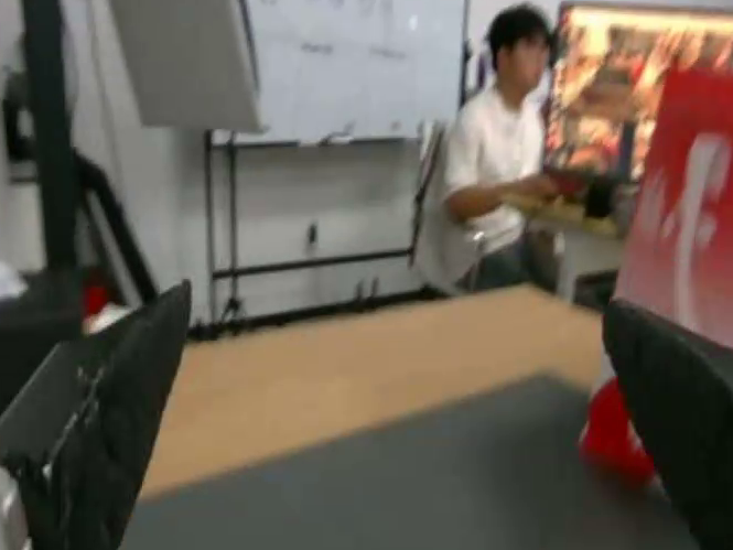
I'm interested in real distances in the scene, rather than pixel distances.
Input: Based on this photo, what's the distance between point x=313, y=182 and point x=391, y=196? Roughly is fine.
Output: Close to 56 cm.
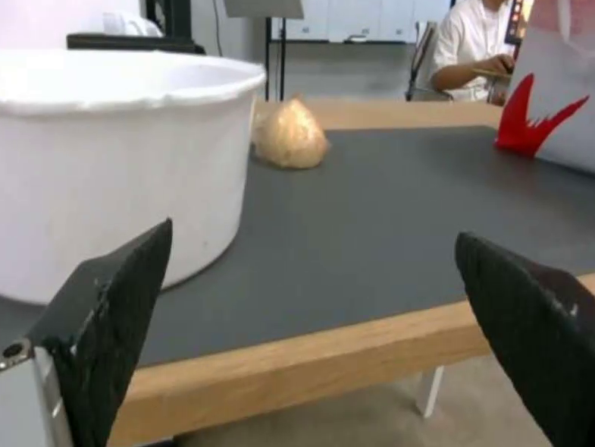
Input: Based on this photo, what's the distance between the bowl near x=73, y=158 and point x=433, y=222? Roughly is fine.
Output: Close to 30 cm.
